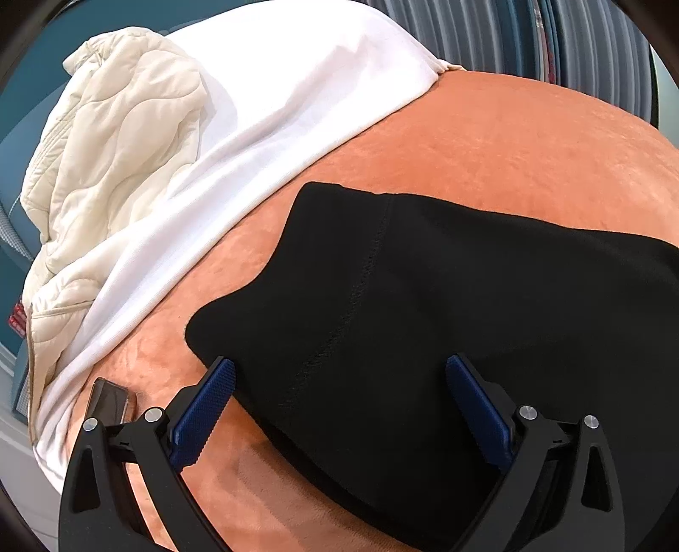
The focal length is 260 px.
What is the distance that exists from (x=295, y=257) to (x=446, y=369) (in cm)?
12.5

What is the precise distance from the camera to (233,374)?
11.7 centimetres

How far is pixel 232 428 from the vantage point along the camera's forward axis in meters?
0.129

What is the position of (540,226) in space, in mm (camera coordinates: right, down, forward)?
(149, -42, 149)

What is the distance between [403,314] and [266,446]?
0.106 meters

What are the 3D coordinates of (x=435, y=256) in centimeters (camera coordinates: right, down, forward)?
(6.0, -1.7, 15.4)

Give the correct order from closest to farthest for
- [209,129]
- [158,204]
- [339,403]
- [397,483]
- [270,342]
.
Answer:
[397,483] < [339,403] < [270,342] < [158,204] < [209,129]

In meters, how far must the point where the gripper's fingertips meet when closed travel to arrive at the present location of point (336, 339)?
0.009

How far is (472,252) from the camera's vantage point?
152 millimetres

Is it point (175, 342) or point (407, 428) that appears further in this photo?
point (175, 342)

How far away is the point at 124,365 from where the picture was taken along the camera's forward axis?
7.33 inches

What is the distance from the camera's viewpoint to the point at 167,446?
2.17 inches

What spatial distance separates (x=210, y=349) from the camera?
14.6cm

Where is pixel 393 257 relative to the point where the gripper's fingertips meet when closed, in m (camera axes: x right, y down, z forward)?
(0.034, -0.051, 0.030)

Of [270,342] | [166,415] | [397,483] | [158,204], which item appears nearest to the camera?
[166,415]

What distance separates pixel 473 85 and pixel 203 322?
0.932 metres

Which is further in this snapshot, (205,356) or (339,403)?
(205,356)

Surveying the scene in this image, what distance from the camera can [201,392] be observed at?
0.083m

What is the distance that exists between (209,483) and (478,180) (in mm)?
325

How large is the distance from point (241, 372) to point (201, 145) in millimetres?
350

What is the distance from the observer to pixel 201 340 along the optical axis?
153mm

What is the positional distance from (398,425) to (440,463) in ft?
0.095

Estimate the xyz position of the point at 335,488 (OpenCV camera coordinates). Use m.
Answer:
(-0.001, 0.096, 0.097)

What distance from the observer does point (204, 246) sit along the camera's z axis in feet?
0.879

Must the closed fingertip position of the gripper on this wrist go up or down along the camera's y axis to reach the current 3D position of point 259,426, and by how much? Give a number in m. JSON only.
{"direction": "down", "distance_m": 0.043}

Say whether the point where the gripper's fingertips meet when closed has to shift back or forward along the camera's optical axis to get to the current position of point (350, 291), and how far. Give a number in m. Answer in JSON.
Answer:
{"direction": "forward", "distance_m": 0.024}

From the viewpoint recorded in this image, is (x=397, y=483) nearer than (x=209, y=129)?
Yes
